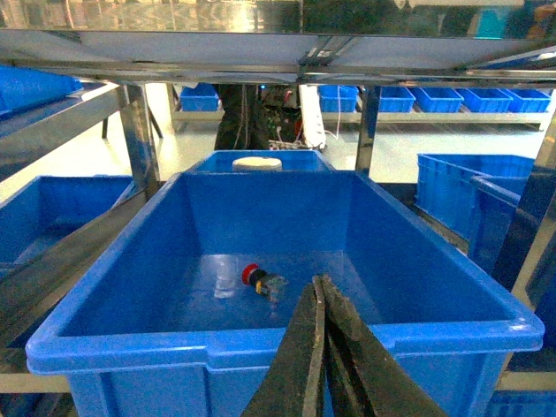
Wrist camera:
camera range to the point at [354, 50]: 38.0 centimetres.
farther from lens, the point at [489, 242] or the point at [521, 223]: The point at [489, 242].
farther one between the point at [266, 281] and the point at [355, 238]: The point at [355, 238].
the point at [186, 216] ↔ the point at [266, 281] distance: 19.2 centimetres.
